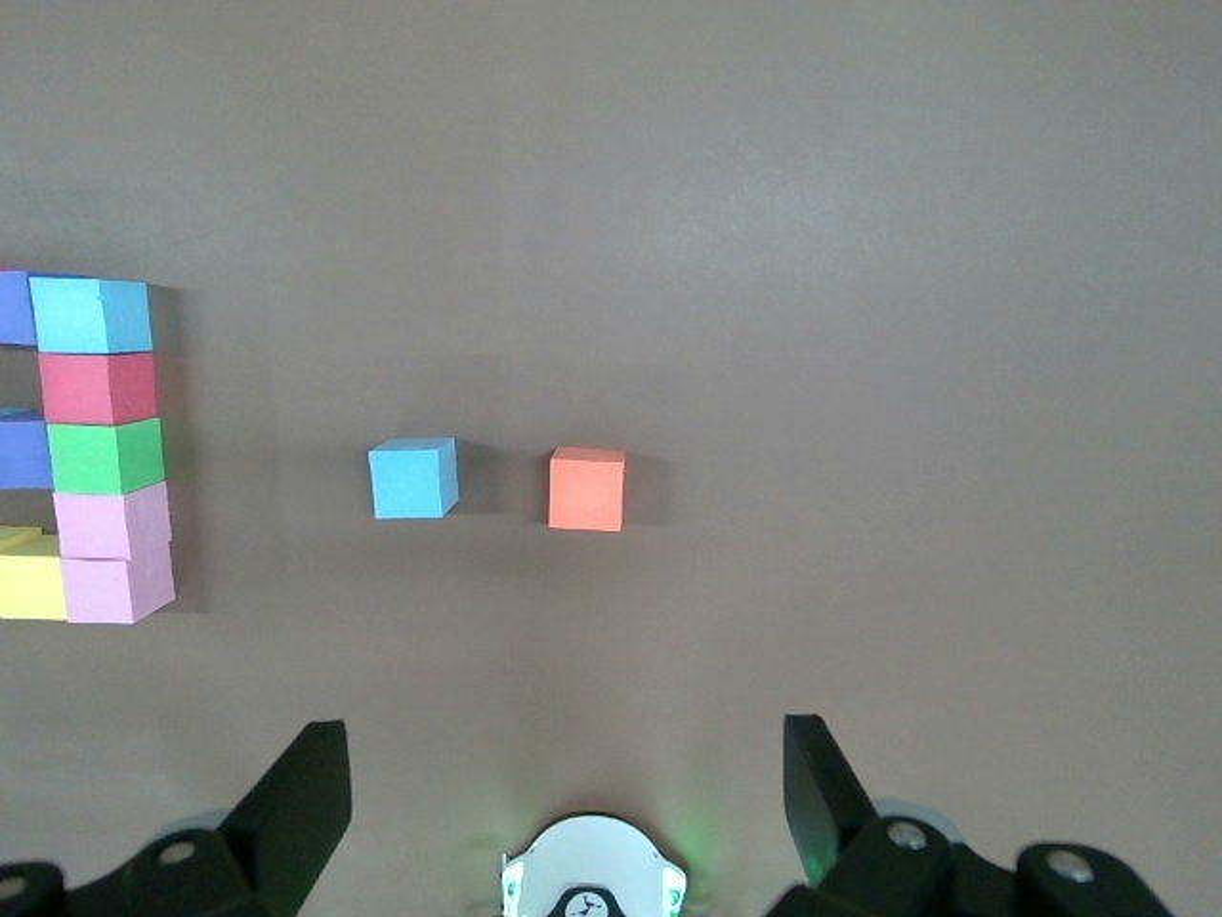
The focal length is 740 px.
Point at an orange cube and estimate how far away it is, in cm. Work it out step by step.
Location: (587, 476)
Edge pixels: (585, 528), (588, 449)
Apparent size = √((588 − 585)² + (528 − 449)²) = 79 px
Physical size ≈ 6.6 cm
Distance = focal length × physical size ÷ apparent size = 740 × 6.6 ÷ 79 = 61.8 cm
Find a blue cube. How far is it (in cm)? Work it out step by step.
Location: (23, 428)
Edge pixels: (25, 409), (25, 488)
Apparent size = 488 − 409 = 79 px
Physical size ≈ 7.0 cm
Distance = focal length × physical size ÷ apparent size = 740 × 7.0 ÷ 79 = 65.6 cm
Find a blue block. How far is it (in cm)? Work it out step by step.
Location: (413, 472)
Edge pixels: (374, 480), (458, 476)
Apparent size = √((458 − 374)² + (480 − 476)²) = 84 px
Physical size ≈ 7.1 cm
Distance = focal length × physical size ÷ apparent size = 740 × 7.1 ÷ 84 = 62.5 cm
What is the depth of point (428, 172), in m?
0.628
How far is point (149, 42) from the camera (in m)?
0.614
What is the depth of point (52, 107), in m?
0.627
